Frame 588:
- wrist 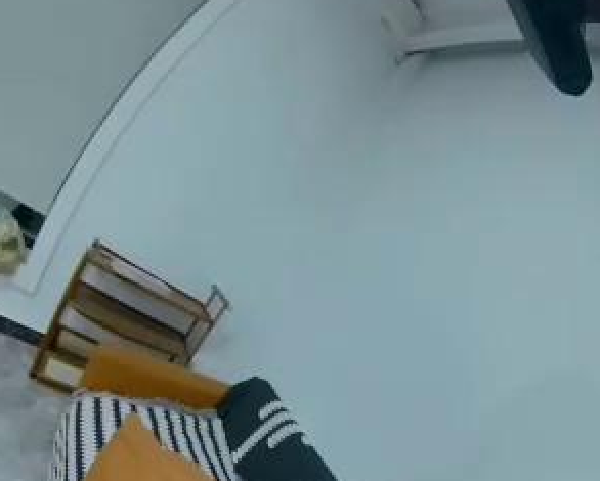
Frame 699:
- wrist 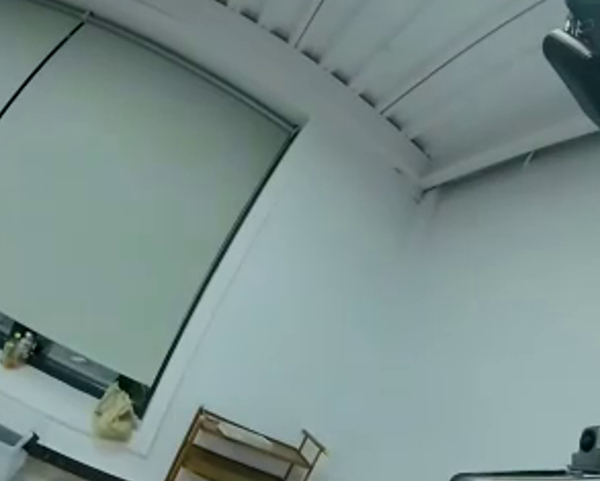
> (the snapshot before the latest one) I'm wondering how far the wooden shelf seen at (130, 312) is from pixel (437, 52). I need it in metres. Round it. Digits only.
2.4
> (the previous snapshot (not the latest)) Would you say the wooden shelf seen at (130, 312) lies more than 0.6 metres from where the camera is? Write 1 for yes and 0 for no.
1
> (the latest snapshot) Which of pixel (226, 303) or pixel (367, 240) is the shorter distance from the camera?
pixel (226, 303)
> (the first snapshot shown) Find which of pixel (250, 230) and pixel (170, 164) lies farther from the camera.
pixel (250, 230)
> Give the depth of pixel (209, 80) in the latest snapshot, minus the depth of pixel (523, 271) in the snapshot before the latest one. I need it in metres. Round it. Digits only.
1.2
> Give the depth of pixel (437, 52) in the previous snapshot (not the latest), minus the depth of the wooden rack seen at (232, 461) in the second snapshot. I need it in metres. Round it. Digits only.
0.5
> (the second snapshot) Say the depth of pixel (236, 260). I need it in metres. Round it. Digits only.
1.7
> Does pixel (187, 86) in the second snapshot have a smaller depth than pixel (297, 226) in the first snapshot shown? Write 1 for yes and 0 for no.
0
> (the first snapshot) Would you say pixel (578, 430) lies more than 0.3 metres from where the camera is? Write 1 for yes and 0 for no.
1
